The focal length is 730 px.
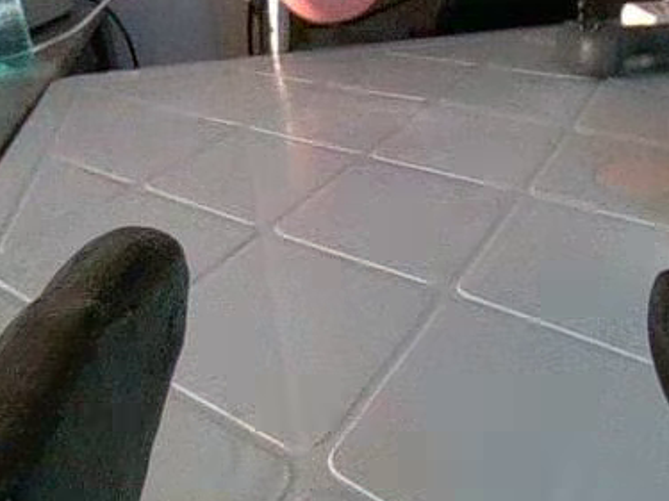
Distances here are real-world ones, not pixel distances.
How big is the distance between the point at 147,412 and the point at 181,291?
0.059 feet

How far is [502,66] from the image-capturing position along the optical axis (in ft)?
2.015

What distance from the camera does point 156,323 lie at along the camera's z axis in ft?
0.297

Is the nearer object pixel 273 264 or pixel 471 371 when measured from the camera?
pixel 471 371

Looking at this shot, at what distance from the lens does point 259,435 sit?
9.60 inches

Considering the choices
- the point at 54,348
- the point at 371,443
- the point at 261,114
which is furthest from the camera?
the point at 261,114

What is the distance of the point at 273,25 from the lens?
709 millimetres

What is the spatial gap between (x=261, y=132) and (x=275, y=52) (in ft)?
0.768

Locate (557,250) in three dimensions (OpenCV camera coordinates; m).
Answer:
(0.105, 0.000, 0.336)

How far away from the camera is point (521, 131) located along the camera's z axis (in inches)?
18.79

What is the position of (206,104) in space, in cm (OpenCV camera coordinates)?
(-10.3, -11.9, 58.8)

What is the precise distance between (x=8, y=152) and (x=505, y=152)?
1.132 feet

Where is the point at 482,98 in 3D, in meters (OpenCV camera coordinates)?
(0.113, -0.116, 0.541)

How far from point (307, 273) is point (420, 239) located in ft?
0.198

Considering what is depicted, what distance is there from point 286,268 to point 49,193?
0.620 ft

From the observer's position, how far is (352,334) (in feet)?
0.954

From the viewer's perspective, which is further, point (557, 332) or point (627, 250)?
point (627, 250)

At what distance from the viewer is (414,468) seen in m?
0.225

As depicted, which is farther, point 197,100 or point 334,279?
point 197,100

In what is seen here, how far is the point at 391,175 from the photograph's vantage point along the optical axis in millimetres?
428

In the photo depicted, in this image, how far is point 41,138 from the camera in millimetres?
542

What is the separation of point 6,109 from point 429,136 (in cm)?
35.6

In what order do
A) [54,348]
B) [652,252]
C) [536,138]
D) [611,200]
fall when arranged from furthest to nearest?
[536,138]
[611,200]
[652,252]
[54,348]
